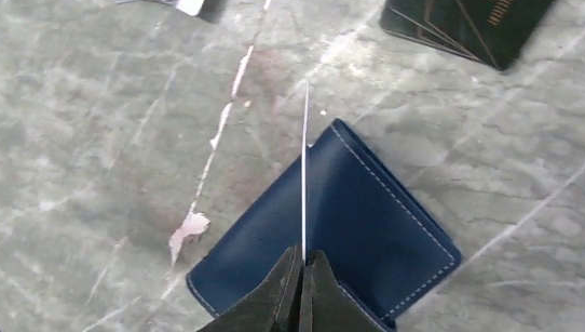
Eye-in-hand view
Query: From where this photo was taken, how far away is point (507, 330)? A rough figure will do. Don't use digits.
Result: One hundred eighty-seven millimetres
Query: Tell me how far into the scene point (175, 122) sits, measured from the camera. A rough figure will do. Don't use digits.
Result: Two hundred thirty-four millimetres
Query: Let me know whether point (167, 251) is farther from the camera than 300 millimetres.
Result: No
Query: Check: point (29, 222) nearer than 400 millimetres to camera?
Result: Yes
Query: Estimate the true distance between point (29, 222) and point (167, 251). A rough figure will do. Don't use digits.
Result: Ninety-two millimetres
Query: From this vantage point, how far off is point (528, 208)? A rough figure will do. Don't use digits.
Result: One hundred eighty-one millimetres
